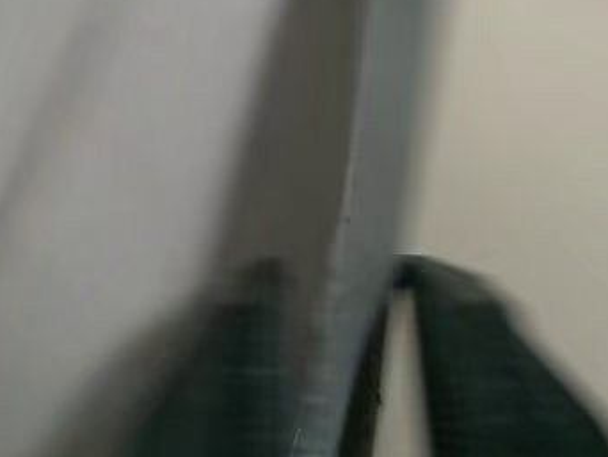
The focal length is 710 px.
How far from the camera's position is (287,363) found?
7.5 cm

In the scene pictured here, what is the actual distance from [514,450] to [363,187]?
4.7 centimetres

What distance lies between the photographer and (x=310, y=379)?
3.06 inches

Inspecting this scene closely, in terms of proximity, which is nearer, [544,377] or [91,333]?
[544,377]

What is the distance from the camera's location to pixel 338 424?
0.081 m

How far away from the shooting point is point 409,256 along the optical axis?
9.9 centimetres

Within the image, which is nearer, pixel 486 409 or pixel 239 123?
pixel 486 409

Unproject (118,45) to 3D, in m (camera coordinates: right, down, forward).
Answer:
(-0.037, -0.036, 0.137)

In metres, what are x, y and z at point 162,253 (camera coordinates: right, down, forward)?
(-0.023, 0.004, 0.116)

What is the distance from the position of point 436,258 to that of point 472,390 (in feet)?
0.097

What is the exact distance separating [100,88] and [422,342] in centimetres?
8.2

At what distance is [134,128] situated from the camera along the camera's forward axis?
0.127 m

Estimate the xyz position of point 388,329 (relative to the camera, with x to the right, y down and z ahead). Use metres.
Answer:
(0.011, 0.014, 0.096)

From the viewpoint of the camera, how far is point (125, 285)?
0.365 feet

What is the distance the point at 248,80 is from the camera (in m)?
0.138

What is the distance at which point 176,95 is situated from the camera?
0.133m

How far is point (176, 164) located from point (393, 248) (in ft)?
0.149

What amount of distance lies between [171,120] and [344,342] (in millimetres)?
63

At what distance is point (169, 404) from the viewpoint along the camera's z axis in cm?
7.0

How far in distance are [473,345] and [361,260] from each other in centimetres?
2.3
